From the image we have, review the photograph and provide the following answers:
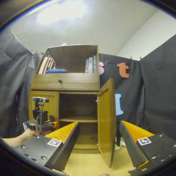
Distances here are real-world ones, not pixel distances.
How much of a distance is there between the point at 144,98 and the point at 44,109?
4.044 ft

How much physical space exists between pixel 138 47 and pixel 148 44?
1.152 feet

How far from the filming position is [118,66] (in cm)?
110.5

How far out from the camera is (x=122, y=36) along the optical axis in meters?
1.754

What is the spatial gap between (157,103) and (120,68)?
31.40 inches

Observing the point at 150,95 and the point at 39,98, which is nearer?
the point at 39,98

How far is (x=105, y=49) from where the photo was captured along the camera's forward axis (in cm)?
242.7

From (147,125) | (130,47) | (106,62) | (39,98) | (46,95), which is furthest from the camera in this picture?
(130,47)

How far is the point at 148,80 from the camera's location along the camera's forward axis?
90.2 cm

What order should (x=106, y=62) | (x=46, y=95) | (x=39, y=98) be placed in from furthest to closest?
1. (x=106, y=62)
2. (x=46, y=95)
3. (x=39, y=98)

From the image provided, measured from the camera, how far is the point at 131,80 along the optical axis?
103.6 centimetres

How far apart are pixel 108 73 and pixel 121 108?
560mm

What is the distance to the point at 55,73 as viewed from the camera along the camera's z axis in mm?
591

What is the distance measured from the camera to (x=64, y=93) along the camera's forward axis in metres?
0.552

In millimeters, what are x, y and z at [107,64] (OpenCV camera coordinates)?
(281, -411, 1109)

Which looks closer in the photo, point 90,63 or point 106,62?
point 90,63

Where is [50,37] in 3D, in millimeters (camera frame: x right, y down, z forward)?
(-1186, -1688, 1676)

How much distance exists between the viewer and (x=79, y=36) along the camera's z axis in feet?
5.996

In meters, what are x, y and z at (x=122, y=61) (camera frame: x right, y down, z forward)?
(0.569, -0.518, 1.152)

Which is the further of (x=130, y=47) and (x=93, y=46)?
(x=130, y=47)

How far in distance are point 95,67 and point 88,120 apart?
1.705 ft

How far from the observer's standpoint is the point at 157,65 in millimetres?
758

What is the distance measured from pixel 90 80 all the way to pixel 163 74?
37.14 inches
